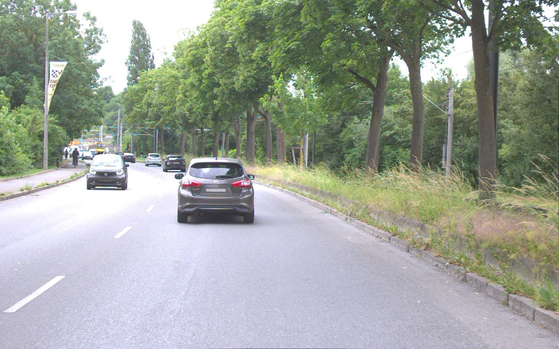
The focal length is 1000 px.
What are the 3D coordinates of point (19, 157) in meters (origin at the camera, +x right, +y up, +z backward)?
(-13.46, 0.71, -52.14)

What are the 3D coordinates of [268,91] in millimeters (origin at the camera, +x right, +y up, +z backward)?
(-591, 5184, -65201)

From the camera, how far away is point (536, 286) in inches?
411

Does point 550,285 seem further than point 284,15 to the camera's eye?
No

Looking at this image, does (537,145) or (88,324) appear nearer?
(88,324)

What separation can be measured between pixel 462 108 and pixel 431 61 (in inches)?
1531

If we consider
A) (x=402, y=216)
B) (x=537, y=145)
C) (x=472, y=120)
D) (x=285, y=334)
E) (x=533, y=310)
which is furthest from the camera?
(x=472, y=120)

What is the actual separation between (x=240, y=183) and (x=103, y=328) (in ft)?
43.1

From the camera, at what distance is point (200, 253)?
15.8m

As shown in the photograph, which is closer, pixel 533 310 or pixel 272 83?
pixel 533 310

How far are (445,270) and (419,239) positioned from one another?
10.3 ft

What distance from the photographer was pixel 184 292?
37.4 feet

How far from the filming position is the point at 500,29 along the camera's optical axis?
2310cm

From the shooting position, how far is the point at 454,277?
515 inches

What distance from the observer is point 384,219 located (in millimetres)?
22438

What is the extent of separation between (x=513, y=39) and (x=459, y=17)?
143cm

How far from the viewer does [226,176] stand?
22.0m

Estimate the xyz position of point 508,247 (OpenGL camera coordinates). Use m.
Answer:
(2.84, -0.94, -12.31)

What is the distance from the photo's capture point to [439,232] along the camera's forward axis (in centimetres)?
1503

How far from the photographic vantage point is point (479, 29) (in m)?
22.5

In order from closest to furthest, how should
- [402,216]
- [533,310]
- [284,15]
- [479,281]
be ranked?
[533,310] → [479,281] → [402,216] → [284,15]

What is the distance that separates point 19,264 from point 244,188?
8.44 m

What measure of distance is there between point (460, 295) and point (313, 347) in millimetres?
3704
